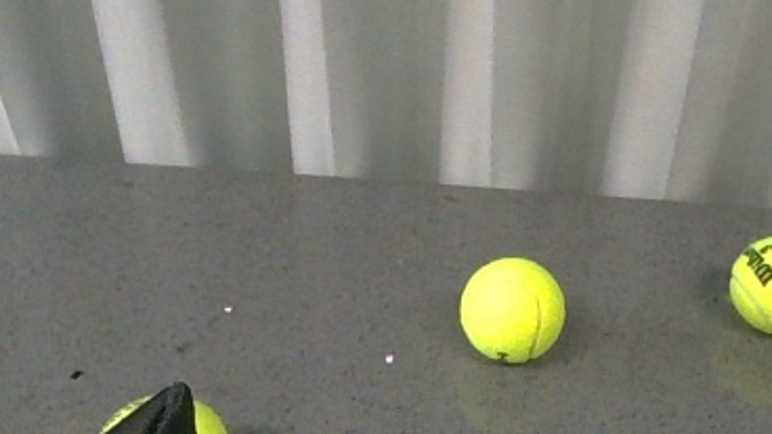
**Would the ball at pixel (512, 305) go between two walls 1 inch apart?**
No.

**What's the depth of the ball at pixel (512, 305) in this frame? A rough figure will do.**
Approx. 21 inches.

